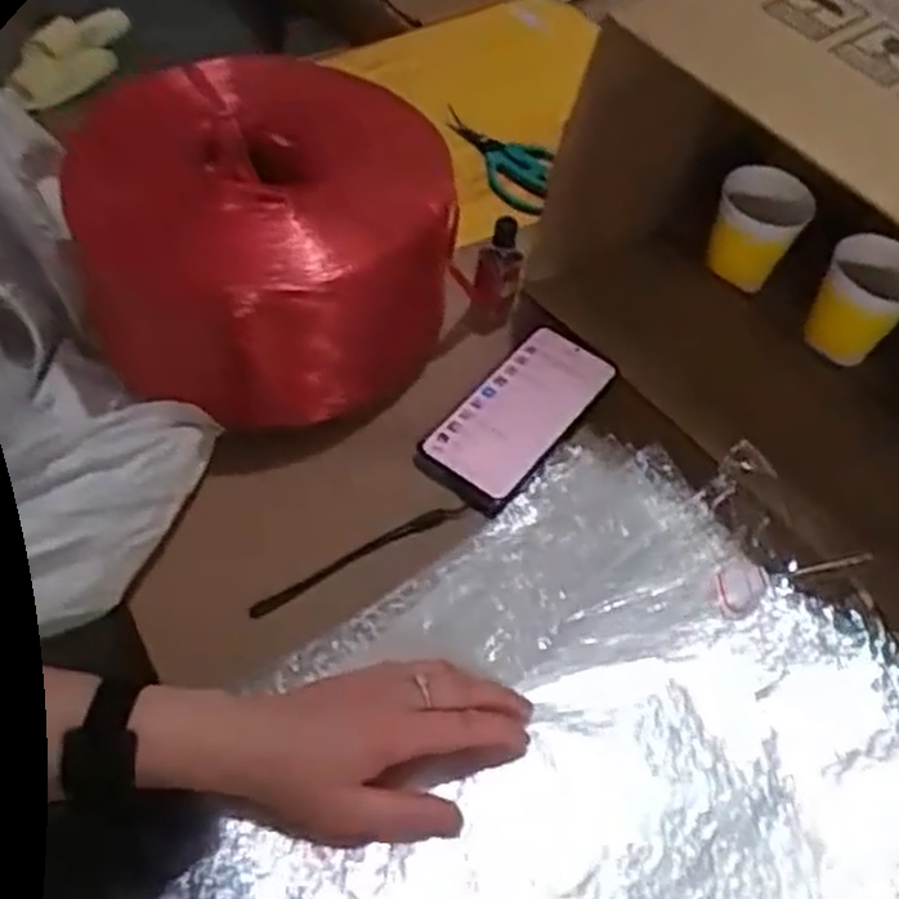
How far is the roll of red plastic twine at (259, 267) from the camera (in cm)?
68.5
